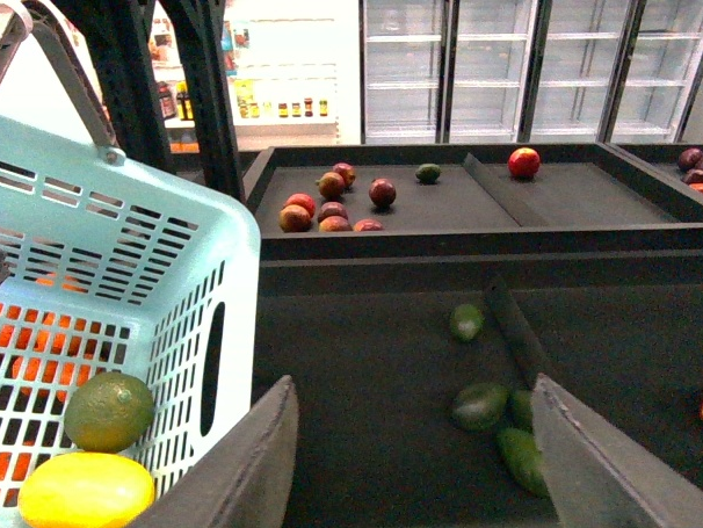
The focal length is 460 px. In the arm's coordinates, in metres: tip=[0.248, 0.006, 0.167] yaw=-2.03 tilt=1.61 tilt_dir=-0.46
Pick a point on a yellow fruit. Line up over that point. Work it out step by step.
Yellow fruit: pixel (81, 493)
Where the gripper would land: below the image
Offset right in the image ≈ -0.222 m
Offset up in the image ≈ 0.145 m
Image right, in the arm's axes = (cos(yaw), sin(yaw)) = (cos(-2.03), sin(-2.03)) = (-0.443, -0.896)
Image up, in the arm's axes = (-sin(yaw), cos(yaw)) = (0.896, -0.443)
Move = offset right * image right + offset up * image up = -0.222 * (-0.443, -0.896) + 0.145 * (0.896, -0.443) = (0.228, 0.135) m
Goal = tip + move = (0.248, 0.006) + (0.228, 0.135) = (0.476, 0.141) m
Length of the move = sqrt(0.228^2 + 0.135^2) = 0.265 m
Lined up to begin with (within 0.02 m)? 0.265 >= 0.02, so no
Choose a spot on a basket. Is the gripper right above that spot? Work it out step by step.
Basket: pixel (138, 258)
Where the gripper would land: below the image
Offset right in the image ≈ -0.232 m
Offset up in the image ≈ 0.323 m
Image right, in the arm's axes = (cos(yaw), sin(yaw)) = (cos(-2.03), sin(-2.03)) = (-0.443, -0.896)
Image up, in the arm's axes = (-sin(yaw), cos(yaw)) = (0.896, -0.443)
Move = offset right * image right + offset up * image up = -0.232 * (-0.443, -0.896) + 0.323 * (0.896, -0.443) = (0.392, 0.065) m
Goal = tip + move = (0.248, 0.006) + (0.392, 0.065) = (0.640, 0.071) m
Length of the move = sqrt(0.392^2 + 0.065^2) = 0.397 m
Lined up (within 0.02 m)? 0.397 >= 0.02, so no
